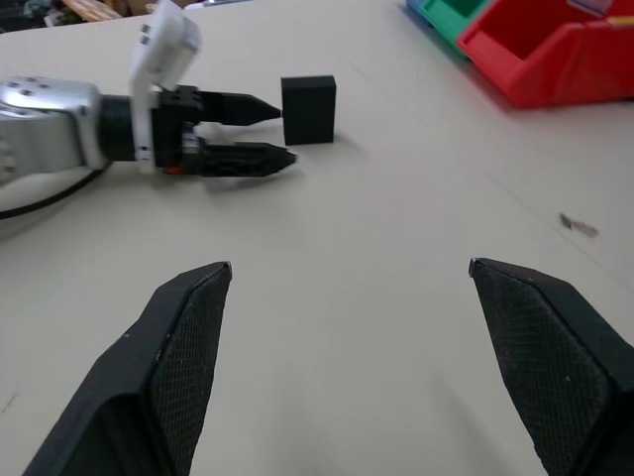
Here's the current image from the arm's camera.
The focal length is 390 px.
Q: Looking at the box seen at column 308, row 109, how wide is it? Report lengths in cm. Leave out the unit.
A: 4.4
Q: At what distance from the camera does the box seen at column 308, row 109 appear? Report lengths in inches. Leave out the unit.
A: 12.8
